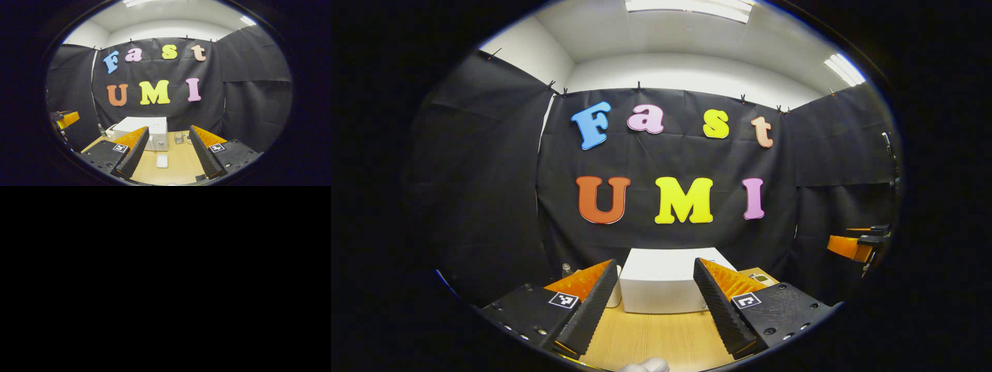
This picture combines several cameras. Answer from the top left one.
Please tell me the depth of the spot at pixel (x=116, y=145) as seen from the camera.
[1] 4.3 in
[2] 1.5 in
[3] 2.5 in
3
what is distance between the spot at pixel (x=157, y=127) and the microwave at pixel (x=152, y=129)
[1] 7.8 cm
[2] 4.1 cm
2
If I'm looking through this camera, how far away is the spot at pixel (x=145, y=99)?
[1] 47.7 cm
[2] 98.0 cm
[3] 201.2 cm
2
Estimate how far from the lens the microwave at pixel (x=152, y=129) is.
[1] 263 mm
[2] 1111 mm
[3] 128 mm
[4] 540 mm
4
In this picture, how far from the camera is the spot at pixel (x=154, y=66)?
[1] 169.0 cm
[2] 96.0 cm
2
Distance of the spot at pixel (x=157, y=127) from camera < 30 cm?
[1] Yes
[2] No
2
